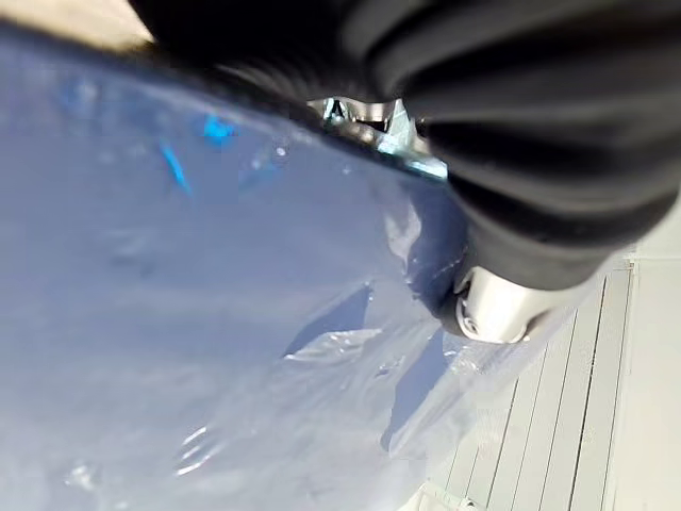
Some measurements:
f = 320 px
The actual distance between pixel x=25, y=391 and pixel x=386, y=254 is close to 8.7 cm.
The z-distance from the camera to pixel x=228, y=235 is 6.9 cm.
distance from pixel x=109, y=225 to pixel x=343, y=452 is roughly 13.6 cm
